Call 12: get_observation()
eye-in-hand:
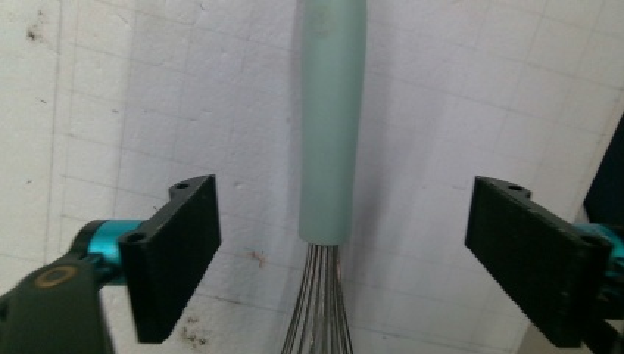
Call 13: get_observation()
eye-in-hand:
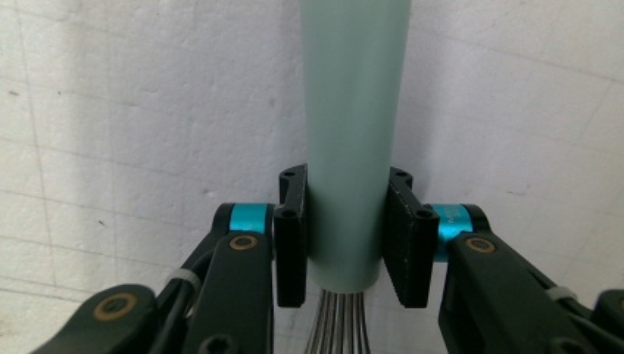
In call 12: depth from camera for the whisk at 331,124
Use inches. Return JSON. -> {"answer_in": 4.7}
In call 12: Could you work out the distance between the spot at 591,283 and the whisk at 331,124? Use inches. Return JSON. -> {"answer_in": 3.3}
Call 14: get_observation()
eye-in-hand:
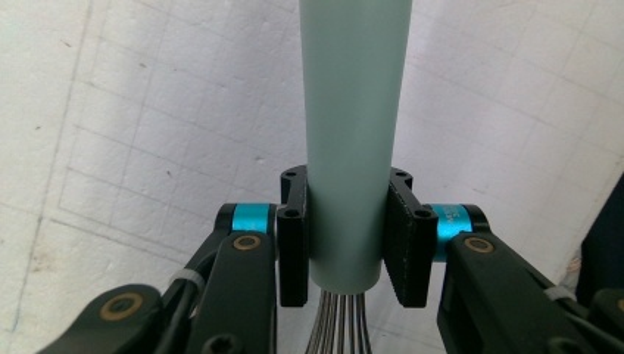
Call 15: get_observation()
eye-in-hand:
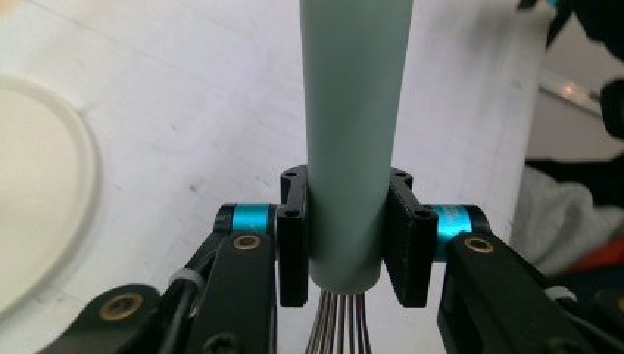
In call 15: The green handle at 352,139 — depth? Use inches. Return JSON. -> {"answer_in": 2.6}
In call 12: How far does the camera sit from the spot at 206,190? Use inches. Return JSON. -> {"answer_in": 3.7}
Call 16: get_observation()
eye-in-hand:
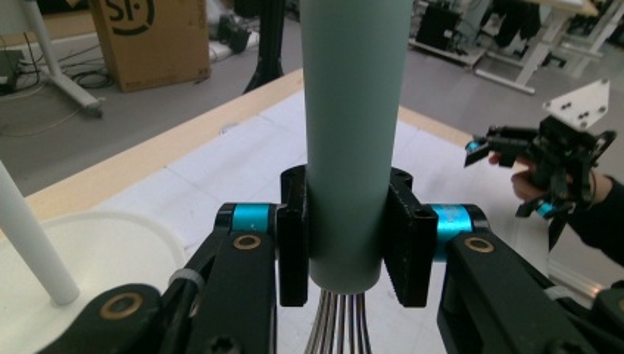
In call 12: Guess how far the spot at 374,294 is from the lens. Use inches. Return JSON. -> {"answer_in": 6.3}
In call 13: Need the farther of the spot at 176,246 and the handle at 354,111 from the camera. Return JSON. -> {"answer": "spot at 176,246"}
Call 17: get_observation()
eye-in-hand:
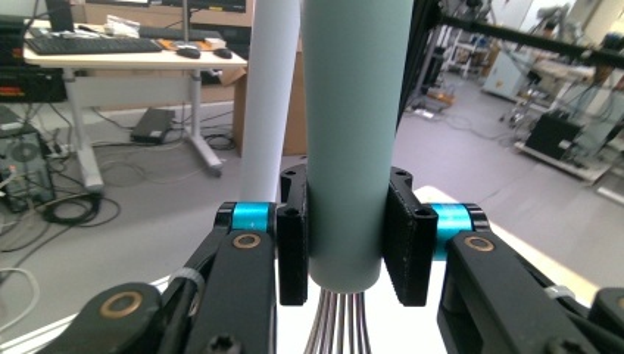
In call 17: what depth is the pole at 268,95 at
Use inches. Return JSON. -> {"answer_in": 5.4}
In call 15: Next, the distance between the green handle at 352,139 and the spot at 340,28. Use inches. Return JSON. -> {"answer_in": 0.8}
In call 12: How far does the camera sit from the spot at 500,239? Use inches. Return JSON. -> {"answer_in": 3.4}
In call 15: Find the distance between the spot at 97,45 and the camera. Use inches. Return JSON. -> {"answer_in": 11.8}
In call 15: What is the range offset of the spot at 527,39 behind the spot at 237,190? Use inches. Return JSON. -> {"answer_in": 4.4}
